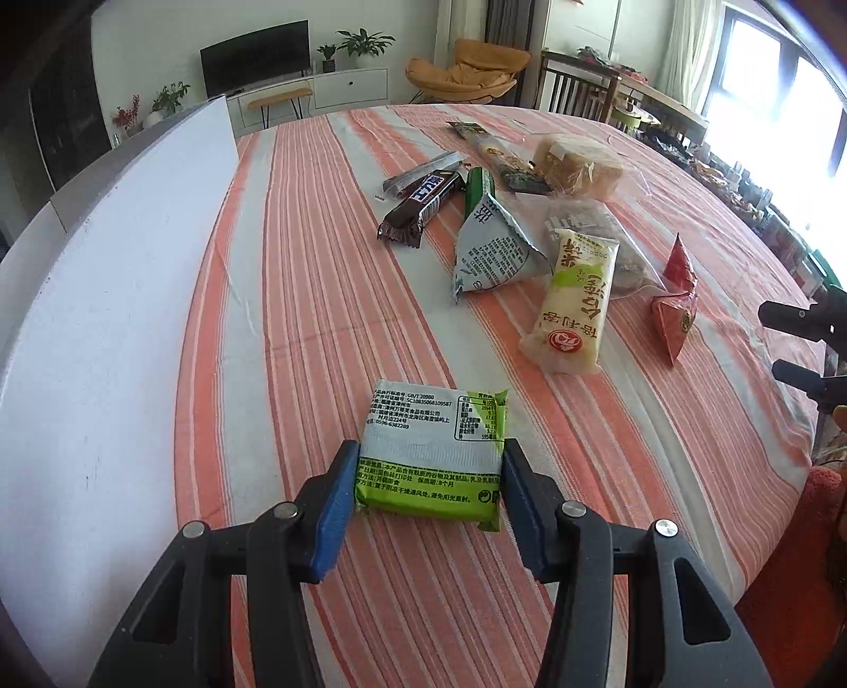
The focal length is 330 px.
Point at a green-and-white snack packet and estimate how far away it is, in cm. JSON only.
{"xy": [430, 454], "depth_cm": 10.6}
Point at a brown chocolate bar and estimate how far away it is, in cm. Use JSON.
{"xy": [404, 225], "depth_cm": 19.2}
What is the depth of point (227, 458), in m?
0.120
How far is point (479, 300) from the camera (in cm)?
17.6
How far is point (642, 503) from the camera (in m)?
0.115
